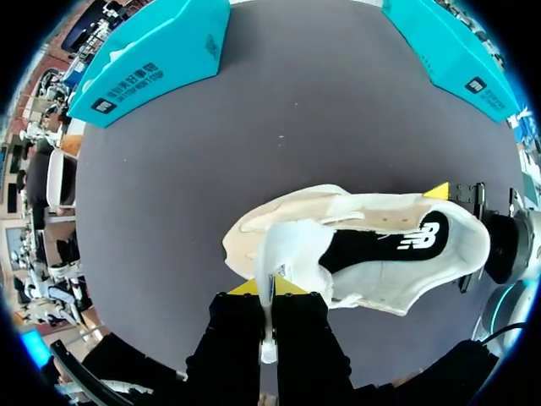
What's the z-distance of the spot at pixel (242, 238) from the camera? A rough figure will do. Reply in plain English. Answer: Approximately 174 millimetres.
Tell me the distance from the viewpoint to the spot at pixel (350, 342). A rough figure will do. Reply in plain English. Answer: The spot at pixel (350, 342) sits about 204 millimetres away.
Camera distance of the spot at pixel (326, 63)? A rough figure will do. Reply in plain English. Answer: I'd estimate 204 millimetres.
